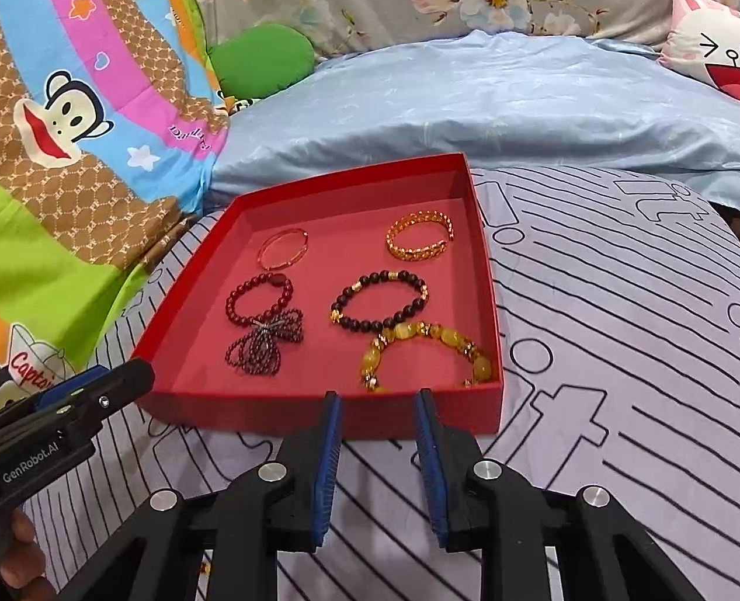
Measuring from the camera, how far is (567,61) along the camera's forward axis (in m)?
0.60

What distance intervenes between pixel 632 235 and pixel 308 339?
0.27 m

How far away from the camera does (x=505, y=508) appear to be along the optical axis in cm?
6.2

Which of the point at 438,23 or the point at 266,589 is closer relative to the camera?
the point at 266,589

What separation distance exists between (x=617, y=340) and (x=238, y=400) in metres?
0.22

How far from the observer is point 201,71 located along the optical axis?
2.310 feet

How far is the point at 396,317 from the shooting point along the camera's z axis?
23.5 cm

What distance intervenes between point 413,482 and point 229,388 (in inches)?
5.73

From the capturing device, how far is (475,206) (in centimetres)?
23.8

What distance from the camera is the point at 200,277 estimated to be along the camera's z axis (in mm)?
296

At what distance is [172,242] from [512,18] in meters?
1.14

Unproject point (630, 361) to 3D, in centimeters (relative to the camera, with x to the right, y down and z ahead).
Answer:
(15.2, 3.4, 16.9)

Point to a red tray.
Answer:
[311, 414]

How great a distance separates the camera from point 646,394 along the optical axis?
0.15m

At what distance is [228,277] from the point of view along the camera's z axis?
1.100 ft

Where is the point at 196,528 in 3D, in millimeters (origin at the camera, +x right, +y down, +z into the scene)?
(-39, 50, 62)

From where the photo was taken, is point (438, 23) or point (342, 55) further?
point (342, 55)
